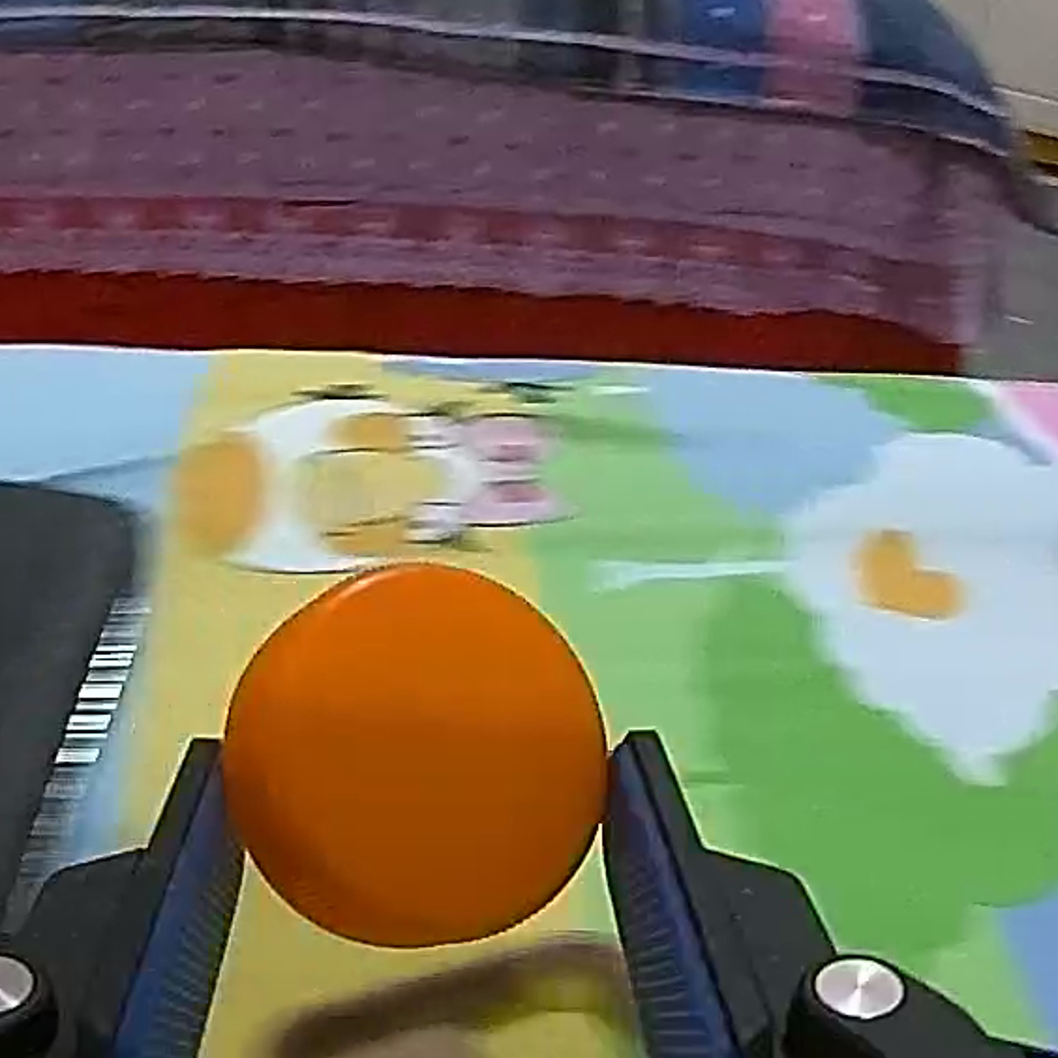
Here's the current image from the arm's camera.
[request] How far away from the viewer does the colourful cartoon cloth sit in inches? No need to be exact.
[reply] 12
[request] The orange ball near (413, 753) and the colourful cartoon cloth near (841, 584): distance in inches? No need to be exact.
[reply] 9
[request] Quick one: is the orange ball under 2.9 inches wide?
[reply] yes
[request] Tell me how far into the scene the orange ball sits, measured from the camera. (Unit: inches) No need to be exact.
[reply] 4
